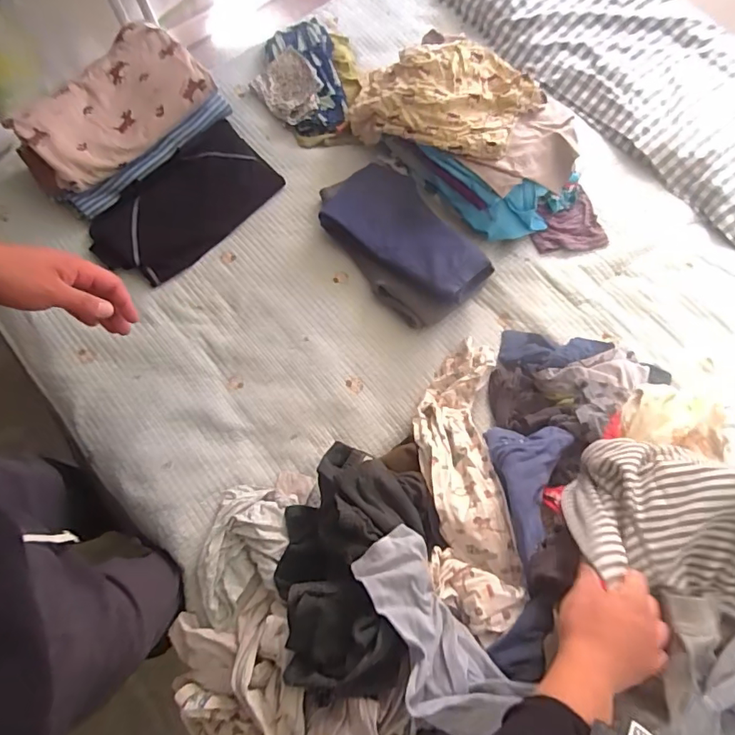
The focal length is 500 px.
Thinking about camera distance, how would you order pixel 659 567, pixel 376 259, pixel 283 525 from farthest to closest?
pixel 376 259
pixel 283 525
pixel 659 567

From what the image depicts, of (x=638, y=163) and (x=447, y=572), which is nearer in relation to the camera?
(x=447, y=572)

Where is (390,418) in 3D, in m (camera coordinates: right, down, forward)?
(0.044, 0.096, 0.965)

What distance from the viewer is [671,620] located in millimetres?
556

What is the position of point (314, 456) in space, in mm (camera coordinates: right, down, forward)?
(-98, 167, 956)

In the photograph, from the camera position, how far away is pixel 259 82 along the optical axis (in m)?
1.22

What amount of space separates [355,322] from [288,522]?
0.41 m

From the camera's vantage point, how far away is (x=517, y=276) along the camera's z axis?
1.06 m

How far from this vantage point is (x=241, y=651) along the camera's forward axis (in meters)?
0.82

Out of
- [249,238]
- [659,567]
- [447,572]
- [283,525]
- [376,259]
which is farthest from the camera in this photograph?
[249,238]

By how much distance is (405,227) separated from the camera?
3.223 feet

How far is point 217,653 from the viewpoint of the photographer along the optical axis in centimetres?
83.6

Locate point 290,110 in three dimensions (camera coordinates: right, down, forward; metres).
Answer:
(-0.185, -0.619, 1.192)

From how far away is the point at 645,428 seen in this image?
27.76 inches

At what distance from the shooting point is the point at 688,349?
3.245 ft

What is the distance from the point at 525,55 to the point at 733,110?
0.51 m

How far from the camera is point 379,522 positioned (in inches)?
29.64

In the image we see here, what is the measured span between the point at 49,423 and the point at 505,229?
1.55 metres

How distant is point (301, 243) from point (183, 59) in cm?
46.7

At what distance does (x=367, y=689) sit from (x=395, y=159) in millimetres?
1033

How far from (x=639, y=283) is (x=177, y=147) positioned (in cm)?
106.7

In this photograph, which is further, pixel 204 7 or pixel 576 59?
pixel 204 7

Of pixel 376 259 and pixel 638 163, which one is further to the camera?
pixel 638 163
